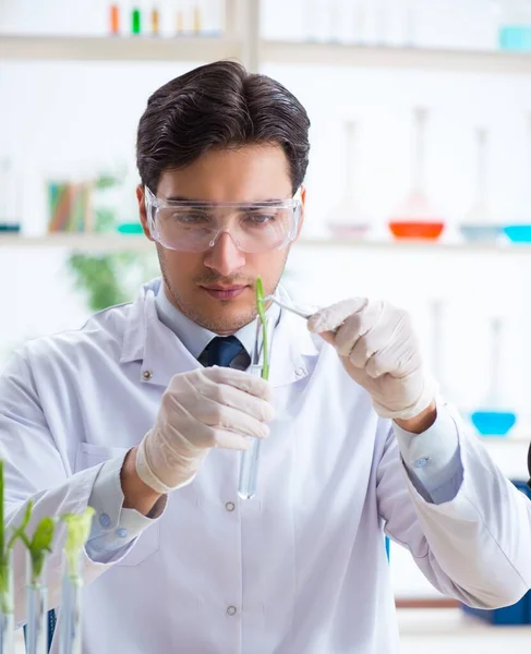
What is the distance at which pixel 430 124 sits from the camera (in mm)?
3793

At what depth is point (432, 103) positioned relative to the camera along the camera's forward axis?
3.81m

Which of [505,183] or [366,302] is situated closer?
[366,302]

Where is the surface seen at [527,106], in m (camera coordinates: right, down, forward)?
(1.02, -0.86, 3.84)

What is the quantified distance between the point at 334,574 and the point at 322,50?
5.61 ft

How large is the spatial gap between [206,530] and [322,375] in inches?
14.7

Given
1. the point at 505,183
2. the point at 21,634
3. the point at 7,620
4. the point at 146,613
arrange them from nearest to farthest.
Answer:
the point at 7,620, the point at 146,613, the point at 21,634, the point at 505,183

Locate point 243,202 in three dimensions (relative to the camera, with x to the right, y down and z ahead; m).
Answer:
(-0.04, -0.21, 1.64)

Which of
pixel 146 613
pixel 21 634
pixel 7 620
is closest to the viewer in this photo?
pixel 7 620

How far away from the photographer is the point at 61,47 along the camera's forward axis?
2.82 meters

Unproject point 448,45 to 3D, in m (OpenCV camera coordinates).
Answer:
(0.70, -1.08, 3.77)

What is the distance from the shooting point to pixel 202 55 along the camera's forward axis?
2.84 m

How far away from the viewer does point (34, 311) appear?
3.93m

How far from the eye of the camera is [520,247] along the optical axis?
2.97 metres

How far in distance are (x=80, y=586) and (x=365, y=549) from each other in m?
0.87

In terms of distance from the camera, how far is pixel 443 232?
3135 mm

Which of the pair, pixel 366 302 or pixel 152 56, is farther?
pixel 152 56

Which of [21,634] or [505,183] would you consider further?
[505,183]

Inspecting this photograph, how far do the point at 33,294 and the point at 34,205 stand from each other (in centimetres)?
38

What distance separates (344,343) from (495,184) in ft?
8.54

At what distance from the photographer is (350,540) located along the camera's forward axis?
177cm

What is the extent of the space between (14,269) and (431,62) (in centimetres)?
186

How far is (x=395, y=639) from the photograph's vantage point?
1786 mm
